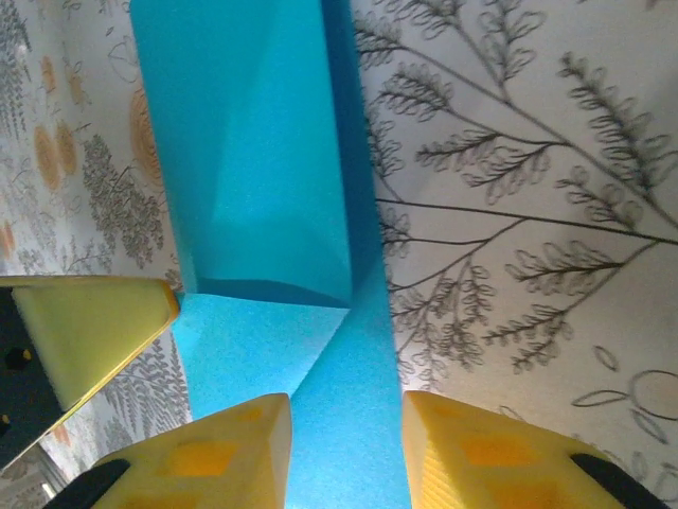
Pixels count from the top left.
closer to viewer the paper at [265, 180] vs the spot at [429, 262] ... the spot at [429, 262]
